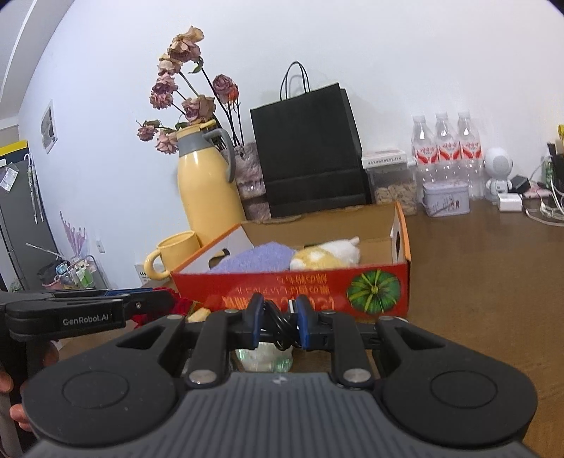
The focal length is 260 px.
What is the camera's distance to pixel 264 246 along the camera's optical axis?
1.499ft

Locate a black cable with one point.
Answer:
[277, 322]

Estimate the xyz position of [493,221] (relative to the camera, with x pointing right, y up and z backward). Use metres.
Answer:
(0.426, 0.028, -0.402)

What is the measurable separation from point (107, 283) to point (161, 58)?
1.62 meters

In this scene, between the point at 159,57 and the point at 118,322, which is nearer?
the point at 118,322

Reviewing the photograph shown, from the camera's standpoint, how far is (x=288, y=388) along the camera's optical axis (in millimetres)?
52

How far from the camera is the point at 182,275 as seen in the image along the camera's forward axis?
36.1 centimetres

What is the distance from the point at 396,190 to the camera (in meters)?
0.55

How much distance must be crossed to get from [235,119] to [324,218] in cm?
36.6

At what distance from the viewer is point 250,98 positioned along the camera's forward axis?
0.71 meters

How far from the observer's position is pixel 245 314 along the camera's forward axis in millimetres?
98

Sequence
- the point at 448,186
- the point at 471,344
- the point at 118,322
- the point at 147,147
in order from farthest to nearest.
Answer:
the point at 147,147, the point at 448,186, the point at 471,344, the point at 118,322

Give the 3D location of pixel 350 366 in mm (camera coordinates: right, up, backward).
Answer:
(18, -33, -59)

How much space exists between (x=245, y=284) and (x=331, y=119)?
427 millimetres

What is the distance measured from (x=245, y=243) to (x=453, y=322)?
0.43 meters

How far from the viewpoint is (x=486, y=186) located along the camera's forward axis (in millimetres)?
516

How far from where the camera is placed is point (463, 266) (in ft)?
1.02

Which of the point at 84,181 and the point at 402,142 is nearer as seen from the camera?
the point at 402,142
